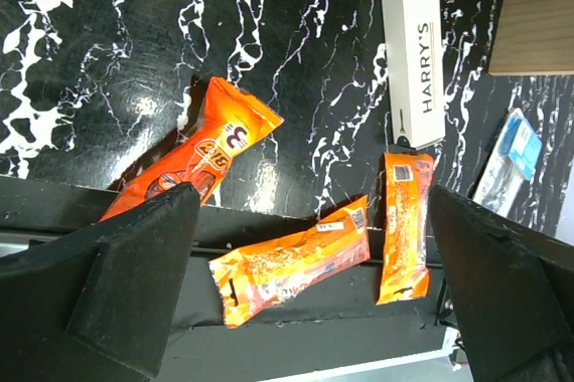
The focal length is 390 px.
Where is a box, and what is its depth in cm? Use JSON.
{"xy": [411, 10], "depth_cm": 39.9}
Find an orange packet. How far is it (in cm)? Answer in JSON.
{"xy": [261, 275], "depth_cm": 35.0}
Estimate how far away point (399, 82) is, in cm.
42.5
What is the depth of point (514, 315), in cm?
8.8
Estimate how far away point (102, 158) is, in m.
0.278
